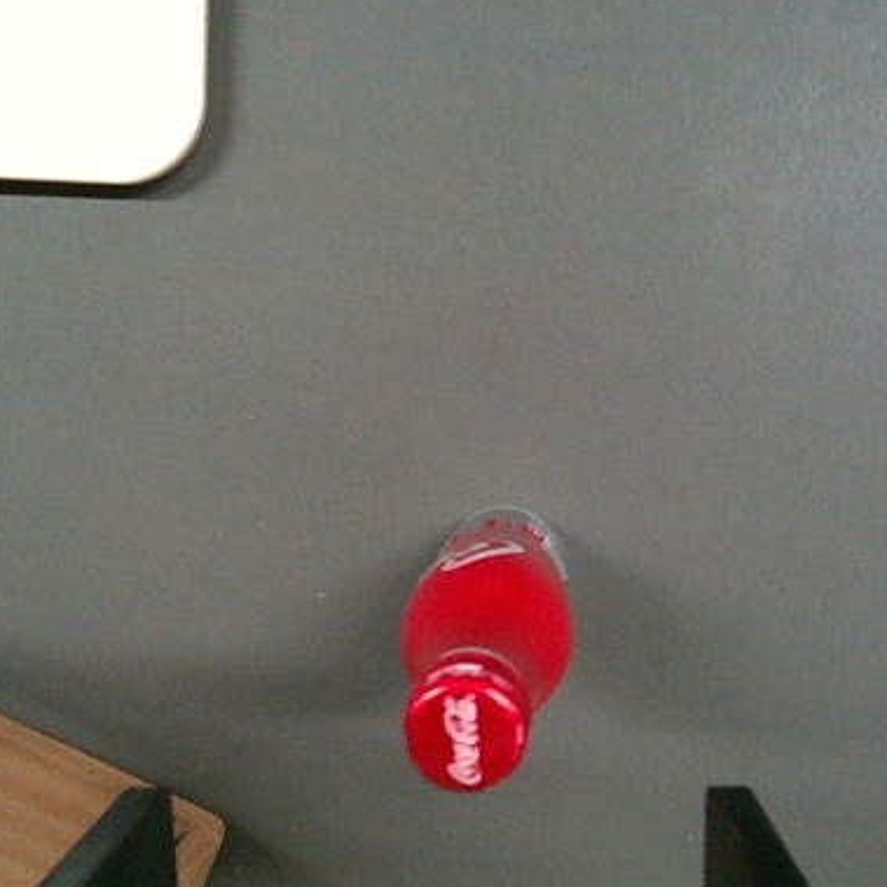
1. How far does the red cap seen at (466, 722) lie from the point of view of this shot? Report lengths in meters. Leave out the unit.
0.192
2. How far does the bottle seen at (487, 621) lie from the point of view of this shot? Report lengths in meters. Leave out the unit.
0.233
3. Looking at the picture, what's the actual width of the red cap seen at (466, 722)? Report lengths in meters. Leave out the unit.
0.027
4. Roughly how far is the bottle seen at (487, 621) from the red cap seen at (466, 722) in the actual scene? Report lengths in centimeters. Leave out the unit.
4.4
